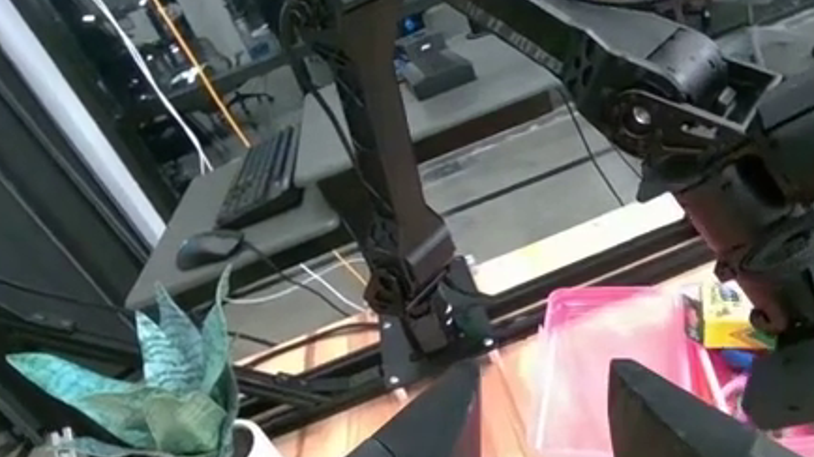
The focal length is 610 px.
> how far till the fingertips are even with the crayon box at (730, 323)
Around 371 millimeters forward.
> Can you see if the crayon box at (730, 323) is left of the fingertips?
No
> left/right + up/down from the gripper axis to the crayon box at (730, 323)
Move the gripper 188 millimeters right and 159 millimeters down.
